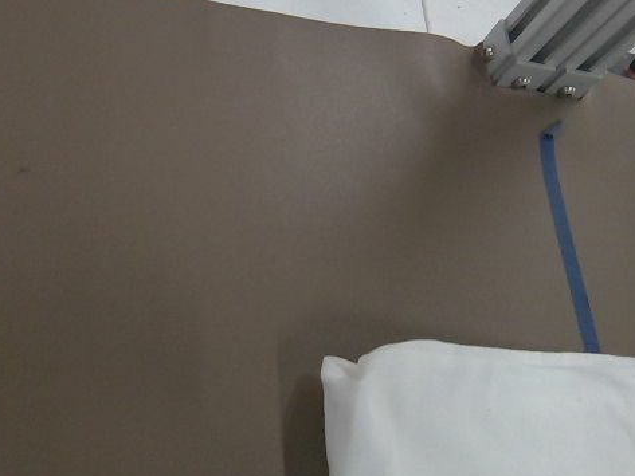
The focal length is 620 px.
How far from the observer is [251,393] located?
0.846 feet

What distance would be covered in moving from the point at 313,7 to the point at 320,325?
0.319 metres

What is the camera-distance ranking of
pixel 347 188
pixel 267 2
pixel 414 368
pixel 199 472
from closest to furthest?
pixel 199 472
pixel 414 368
pixel 347 188
pixel 267 2

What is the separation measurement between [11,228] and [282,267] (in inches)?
4.58

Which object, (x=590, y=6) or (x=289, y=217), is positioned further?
(x=590, y=6)

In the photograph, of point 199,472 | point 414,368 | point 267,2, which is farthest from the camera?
point 267,2

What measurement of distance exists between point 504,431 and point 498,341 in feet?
0.144

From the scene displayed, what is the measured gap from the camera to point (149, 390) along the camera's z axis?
0.802ft

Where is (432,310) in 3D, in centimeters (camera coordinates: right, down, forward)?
(5.5, 3.5, 30.4)

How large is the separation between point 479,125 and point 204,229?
0.580 ft

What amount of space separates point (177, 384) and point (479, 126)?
22.3 cm

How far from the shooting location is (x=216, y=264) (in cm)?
27.5

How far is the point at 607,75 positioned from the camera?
0.419 m

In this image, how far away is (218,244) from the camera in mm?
279

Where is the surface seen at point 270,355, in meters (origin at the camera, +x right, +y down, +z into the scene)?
(-0.020, 0.051, 0.267)

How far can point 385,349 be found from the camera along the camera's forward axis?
258mm

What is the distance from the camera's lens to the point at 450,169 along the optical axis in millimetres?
342

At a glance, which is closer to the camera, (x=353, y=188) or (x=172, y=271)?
(x=172, y=271)

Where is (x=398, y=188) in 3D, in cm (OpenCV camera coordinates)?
(4.2, -2.6, 32.5)

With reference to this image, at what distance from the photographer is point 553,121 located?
0.384 meters

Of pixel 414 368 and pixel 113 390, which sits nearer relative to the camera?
pixel 113 390

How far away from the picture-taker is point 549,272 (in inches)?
13.22

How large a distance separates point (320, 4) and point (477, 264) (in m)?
0.287
